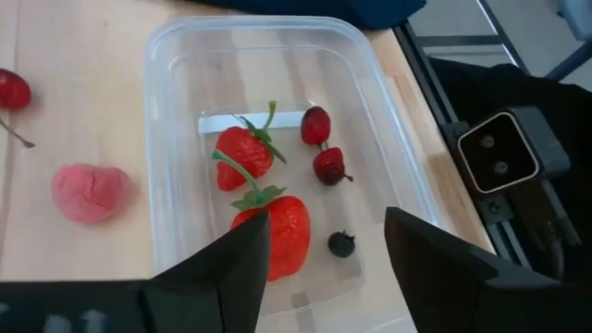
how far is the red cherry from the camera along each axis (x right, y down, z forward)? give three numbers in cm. (-15.4, -4.3, 15.9)
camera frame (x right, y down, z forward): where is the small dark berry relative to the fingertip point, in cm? (1.4, 2.4, 6.2)
